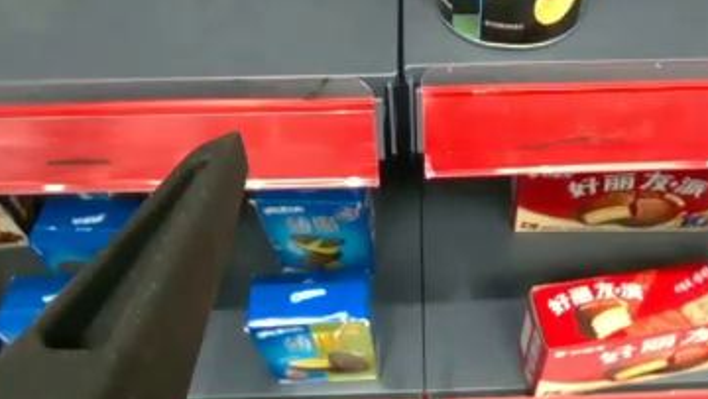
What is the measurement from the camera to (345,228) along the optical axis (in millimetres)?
601

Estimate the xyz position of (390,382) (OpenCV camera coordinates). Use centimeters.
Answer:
(3.7, 17.4, 62.2)

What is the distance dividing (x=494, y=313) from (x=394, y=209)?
0.547ft

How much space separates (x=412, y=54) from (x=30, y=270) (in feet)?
1.92

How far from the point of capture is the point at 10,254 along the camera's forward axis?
73.9 cm

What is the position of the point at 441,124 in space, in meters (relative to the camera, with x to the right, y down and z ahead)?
(0.039, -0.033, 0.279)

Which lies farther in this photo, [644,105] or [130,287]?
[644,105]

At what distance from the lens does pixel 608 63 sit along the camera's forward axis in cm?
26.8

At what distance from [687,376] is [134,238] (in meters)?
0.62

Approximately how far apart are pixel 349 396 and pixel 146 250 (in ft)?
1.82

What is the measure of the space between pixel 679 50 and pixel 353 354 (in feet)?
1.30

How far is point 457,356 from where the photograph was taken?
0.63m

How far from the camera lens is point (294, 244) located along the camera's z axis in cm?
62.4

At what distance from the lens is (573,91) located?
26.6 cm

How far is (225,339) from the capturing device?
66.1cm

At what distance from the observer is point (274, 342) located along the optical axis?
0.56 metres

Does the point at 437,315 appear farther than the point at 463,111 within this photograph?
Yes

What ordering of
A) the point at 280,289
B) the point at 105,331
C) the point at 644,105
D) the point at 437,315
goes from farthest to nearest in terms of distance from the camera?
the point at 437,315 → the point at 280,289 → the point at 644,105 → the point at 105,331

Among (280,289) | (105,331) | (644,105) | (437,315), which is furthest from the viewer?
(437,315)

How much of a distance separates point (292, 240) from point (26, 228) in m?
0.30

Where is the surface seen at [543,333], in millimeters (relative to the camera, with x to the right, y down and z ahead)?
(157, 110, 518)

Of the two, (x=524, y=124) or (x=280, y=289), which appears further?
(x=280, y=289)

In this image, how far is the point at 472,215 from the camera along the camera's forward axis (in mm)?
714
